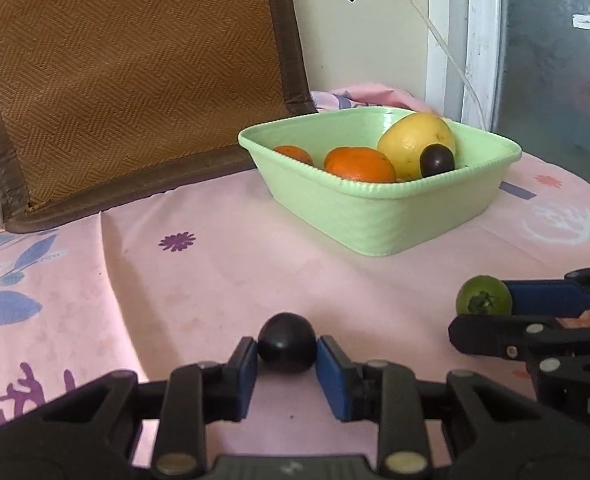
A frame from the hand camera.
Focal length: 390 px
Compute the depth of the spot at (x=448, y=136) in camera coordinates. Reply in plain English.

I'd say 10.8 inches.

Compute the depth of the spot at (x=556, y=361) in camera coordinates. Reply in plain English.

I'd say 3.8 inches.

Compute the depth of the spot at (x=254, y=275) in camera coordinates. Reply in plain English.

I'd say 8.6 inches.

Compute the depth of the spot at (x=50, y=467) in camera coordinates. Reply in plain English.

I'd say 1.9 inches.

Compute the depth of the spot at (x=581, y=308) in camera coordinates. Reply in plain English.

I'd say 5.6 inches.

